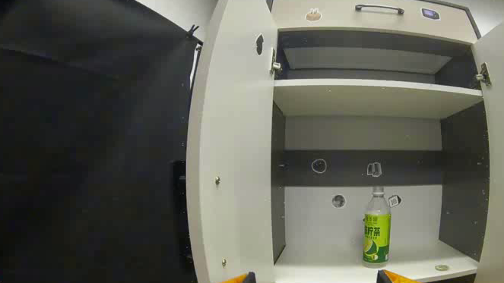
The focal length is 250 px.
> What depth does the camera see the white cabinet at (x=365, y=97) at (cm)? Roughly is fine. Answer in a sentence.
The distance between the lens and the white cabinet at (x=365, y=97) is 47 centimeters.
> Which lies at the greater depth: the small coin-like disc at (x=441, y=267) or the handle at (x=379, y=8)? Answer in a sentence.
Of the small coin-like disc at (x=441, y=267) and the handle at (x=379, y=8), the more remote from the camera is the handle.
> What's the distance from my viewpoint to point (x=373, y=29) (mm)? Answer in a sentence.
From the viewpoint of this photo, point (x=373, y=29) is 423 millimeters away.
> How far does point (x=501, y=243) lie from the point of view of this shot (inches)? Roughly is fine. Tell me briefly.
In camera coordinates, point (x=501, y=243) has a depth of 9 inches.
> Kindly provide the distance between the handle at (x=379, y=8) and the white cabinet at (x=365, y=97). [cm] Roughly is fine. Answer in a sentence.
The segment joining the handle at (x=379, y=8) and the white cabinet at (x=365, y=97) has a length of 25 centimeters.
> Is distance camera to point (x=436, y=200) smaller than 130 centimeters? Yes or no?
yes
